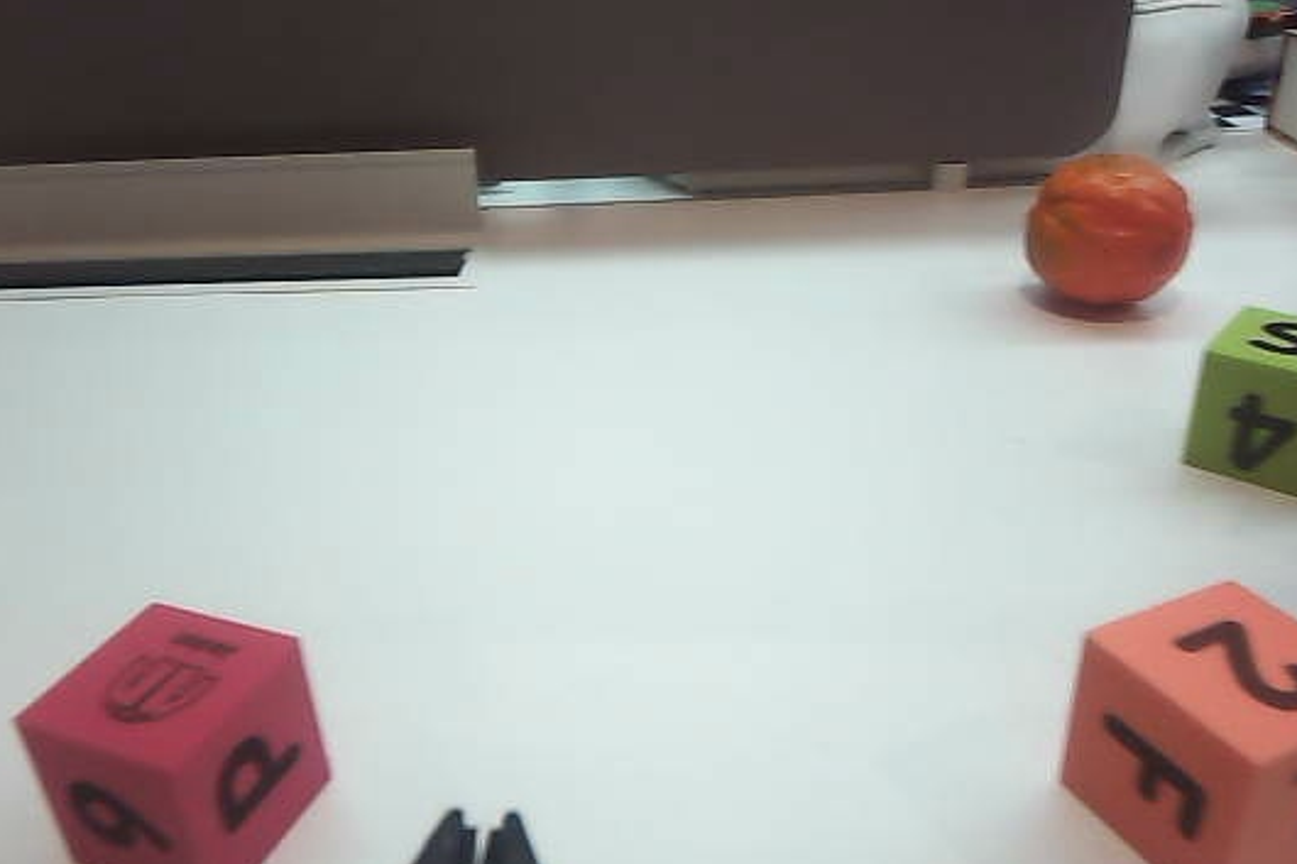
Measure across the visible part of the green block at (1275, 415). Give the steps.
True size: about 6.9 cm
Endpoints: (1261, 487), (1295, 314)
Size in the image = sqrt((1295 - 1261)^2 + (487 - 314)^2) = 176 px
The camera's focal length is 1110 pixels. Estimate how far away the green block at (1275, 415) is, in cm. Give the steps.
Depth = focal length * true size / size in the image = 1110 * 6.9 / 176 = 43.5 cm
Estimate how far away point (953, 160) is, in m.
0.743
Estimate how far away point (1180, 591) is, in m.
0.372
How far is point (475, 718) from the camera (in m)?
0.339
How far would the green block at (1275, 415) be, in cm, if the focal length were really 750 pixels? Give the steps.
Depth = focal length * true size / size in the image = 750 * 6.9 / 176 = 29.4 cm
